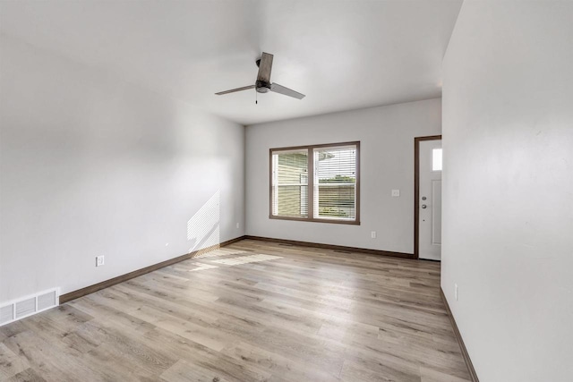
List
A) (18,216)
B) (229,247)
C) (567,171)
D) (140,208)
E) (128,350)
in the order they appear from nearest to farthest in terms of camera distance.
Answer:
(567,171) → (128,350) → (18,216) → (140,208) → (229,247)

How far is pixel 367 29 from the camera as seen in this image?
2.24m

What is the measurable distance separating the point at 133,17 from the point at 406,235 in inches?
182

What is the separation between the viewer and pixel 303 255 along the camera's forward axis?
176 inches

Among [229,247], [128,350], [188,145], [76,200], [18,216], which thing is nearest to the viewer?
[128,350]

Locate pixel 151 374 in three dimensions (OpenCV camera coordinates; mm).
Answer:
(-917, 1249, 1651)

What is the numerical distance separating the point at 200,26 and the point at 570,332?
114 inches

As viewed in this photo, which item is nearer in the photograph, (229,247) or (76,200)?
(76,200)

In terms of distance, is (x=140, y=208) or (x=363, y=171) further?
(x=363, y=171)

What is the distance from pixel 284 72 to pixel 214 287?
2860 mm

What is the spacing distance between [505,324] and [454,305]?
3.96 feet

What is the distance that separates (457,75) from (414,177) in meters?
2.36

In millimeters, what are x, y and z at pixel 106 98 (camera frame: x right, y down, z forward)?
(-2286, -1174, 3090)

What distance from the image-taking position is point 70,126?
2750 millimetres

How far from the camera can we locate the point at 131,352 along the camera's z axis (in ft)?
6.16

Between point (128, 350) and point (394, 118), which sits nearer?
point (128, 350)

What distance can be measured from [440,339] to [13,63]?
15.2ft

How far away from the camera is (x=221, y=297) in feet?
9.16

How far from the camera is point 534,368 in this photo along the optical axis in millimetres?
848

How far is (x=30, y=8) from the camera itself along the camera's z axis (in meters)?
1.97

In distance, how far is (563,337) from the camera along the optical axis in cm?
71

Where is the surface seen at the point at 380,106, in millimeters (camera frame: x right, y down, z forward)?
(1712, -1542, 4398)

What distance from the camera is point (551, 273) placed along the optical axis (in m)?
0.78
